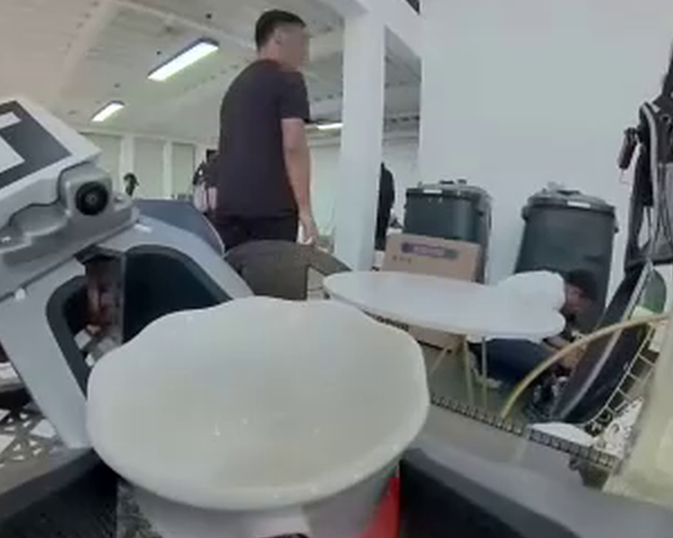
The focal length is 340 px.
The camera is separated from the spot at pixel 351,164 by 248.4 cm.
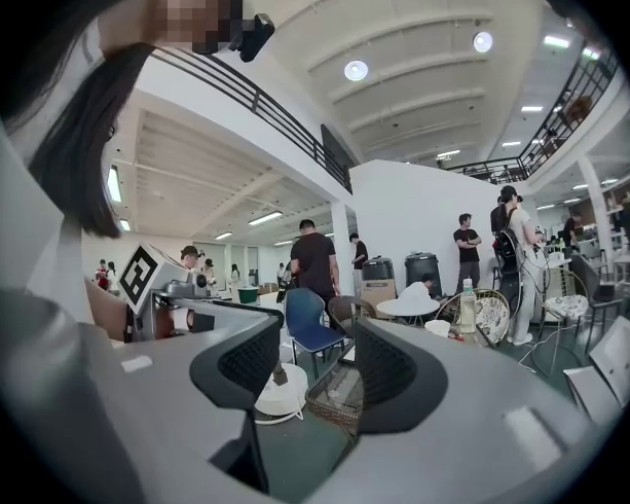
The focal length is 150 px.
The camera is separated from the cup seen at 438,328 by 48.6 cm.
